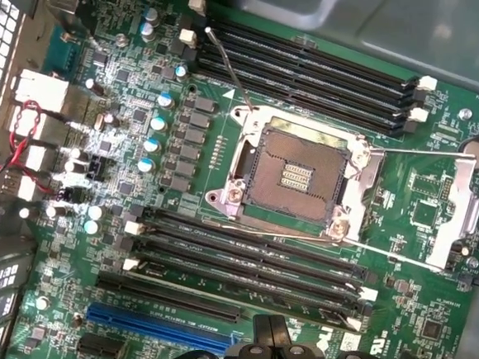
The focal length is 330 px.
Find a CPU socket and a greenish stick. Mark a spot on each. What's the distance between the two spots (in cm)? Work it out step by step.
CPU socket: pixel (299, 177), depth ~ 21.2 cm
Greenish stick: pixel (253, 290), depth ~ 20.7 cm
Gap in the image plane ~ 7.8 cm
Depth gap = 21.2 - 20.7 = 0.5 cm
Total distance = sqrt(gap in the image plane**2 + depth gap**2) = sqrt(7.8**2 + 0.5**2) = 7.8 cm
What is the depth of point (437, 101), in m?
0.218
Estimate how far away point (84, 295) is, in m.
0.204
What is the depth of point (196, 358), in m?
0.096
